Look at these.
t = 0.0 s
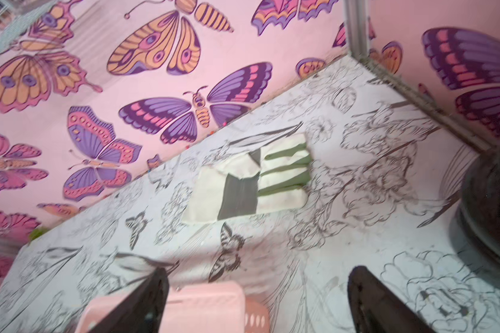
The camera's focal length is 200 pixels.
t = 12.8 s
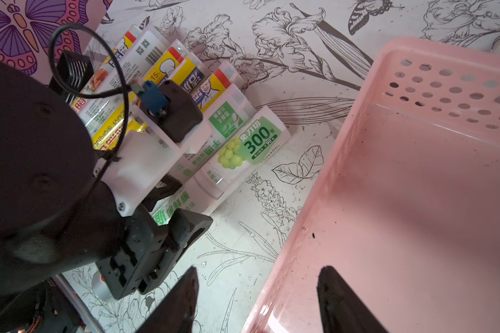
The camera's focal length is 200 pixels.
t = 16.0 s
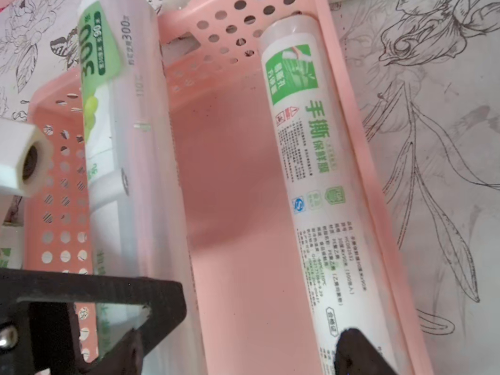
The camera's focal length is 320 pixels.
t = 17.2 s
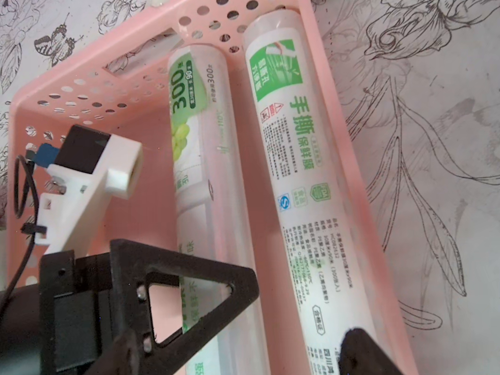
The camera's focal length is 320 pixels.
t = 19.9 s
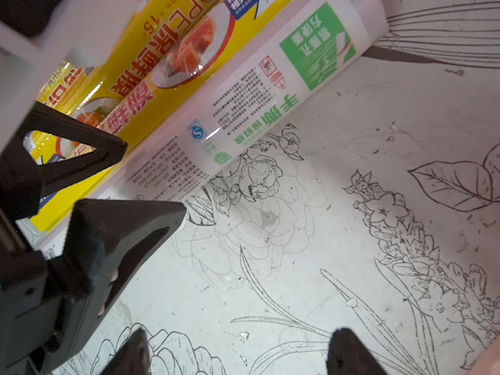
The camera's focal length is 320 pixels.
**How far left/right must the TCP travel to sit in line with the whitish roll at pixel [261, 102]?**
Right 1.0 cm.

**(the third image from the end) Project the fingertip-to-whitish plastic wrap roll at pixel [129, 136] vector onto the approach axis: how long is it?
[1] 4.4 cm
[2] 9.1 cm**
2

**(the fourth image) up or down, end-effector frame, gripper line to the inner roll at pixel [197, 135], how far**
Up 1.0 cm.

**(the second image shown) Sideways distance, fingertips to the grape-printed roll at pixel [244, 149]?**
Left 1.8 cm.

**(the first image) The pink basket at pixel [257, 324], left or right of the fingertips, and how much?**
Left 0.3 cm.

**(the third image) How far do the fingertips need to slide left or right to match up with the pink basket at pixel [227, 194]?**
Left 1.2 cm.

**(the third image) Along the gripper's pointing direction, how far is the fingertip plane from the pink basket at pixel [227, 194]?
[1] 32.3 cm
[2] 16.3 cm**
2

